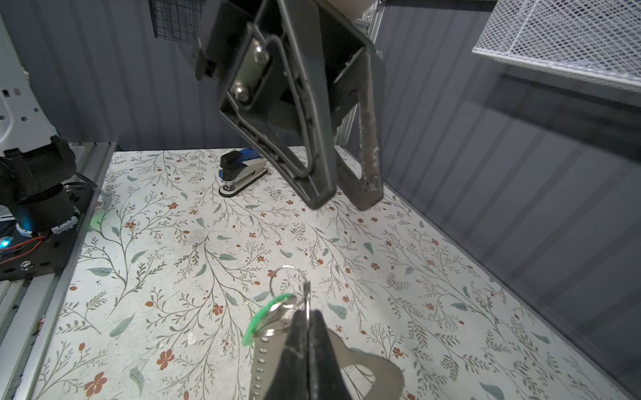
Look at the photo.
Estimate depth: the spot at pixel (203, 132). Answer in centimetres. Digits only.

69.1

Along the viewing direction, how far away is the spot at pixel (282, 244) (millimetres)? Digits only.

439

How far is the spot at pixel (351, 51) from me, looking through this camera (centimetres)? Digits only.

12.5

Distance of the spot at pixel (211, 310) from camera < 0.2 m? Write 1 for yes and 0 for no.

0

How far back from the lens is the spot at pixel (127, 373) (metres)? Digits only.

0.251

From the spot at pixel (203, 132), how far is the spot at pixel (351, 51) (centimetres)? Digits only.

67.2

